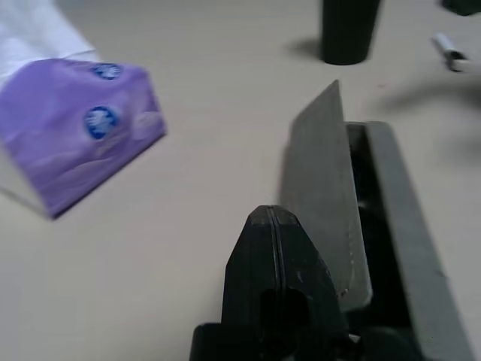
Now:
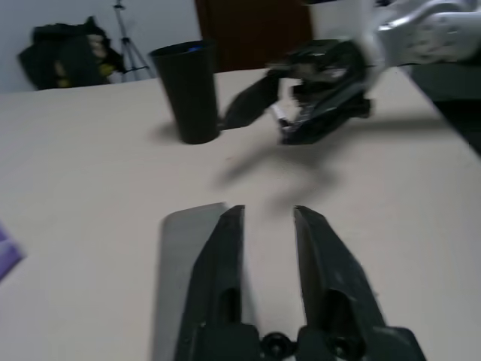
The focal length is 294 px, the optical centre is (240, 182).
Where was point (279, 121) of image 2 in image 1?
[449, 53]
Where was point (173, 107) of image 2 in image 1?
[328, 15]
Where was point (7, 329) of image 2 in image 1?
[156, 189]
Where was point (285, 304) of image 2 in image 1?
[459, 244]
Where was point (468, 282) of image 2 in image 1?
out of view
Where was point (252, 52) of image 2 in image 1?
out of view
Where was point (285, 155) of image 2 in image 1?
[456, 92]
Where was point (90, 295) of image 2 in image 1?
[230, 181]
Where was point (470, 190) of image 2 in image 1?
out of view
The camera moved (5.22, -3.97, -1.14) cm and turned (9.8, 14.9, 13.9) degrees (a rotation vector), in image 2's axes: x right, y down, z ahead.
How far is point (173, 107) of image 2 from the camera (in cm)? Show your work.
Match in image 1: (328, 15)
Lens distortion: small
With the camera's turn undone = (328, 15) rotated by (-9.8, -14.9, -13.9) degrees = (214, 74)
Parallax in x = 214 - 173 = 41 px
Pixels from centre = 214 - 240 = -26 px
Depth = (focal length * move right - pixels from centre * move ahead) / parallax = (294 * 5.22 - (-26) * (-1.14)) / 41 = (1534.68 - 29.64) / 41 = 1505.04 / 41 = 36.7 cm
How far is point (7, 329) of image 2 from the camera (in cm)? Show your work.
Match in image 1: (156, 189)
Lens distortion: small
With the camera's turn undone = (156, 189) rotated by (-9.8, -14.9, -13.9) degrees = (73, 277)
Parallax in x = 73 - 7 = 66 px
Pixels from centre = 73 - 240 = -167 px
Depth = (focal length * move right - pixels from centre * move ahead) / parallax = (294 * 5.22 - (-167) * (-1.14)) / 66 = (1534.68 - 190.38) / 66 = 1344.3 / 66 = 20.4 cm
